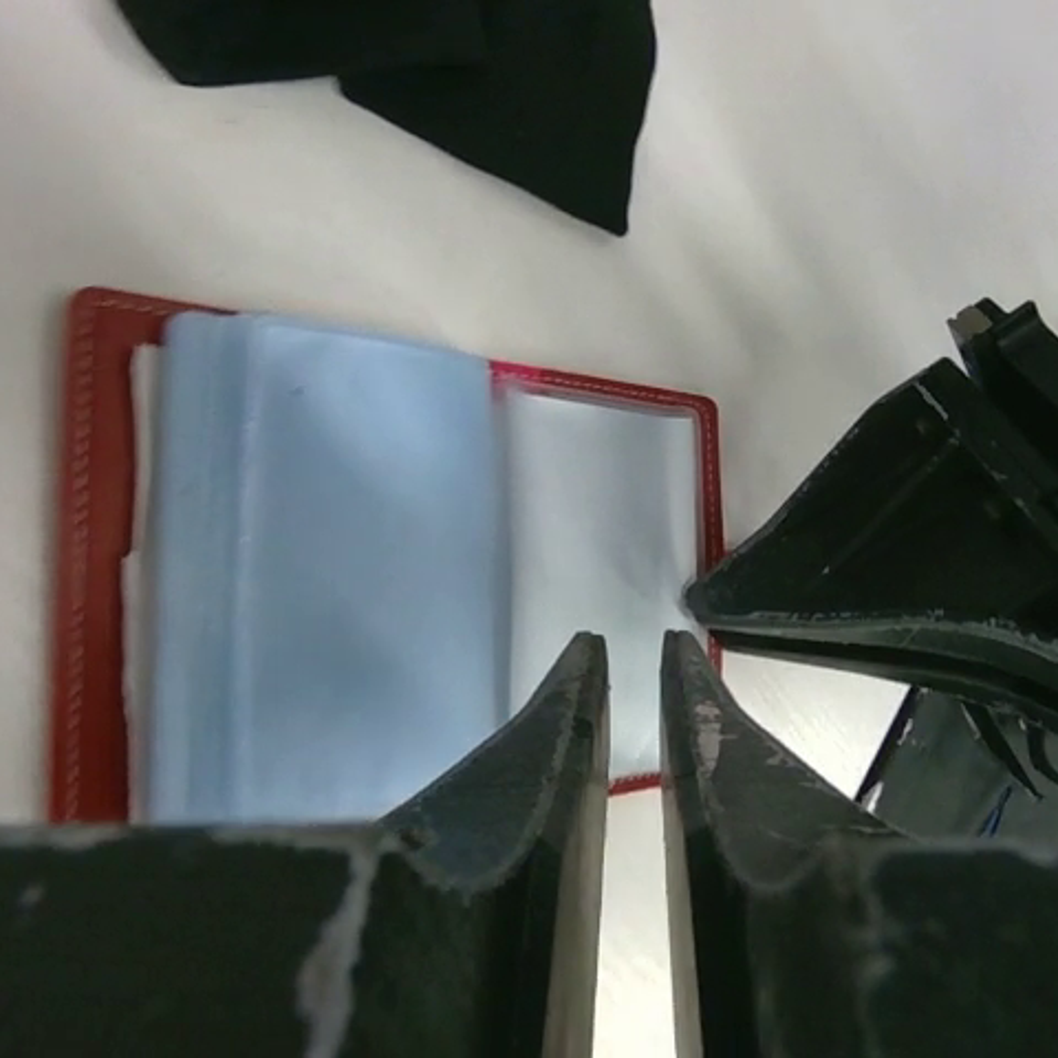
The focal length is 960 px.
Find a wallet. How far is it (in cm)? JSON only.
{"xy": [366, 508], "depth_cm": 19.0}
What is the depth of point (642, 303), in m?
0.261
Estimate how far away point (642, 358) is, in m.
0.260
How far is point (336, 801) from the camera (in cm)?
18.2
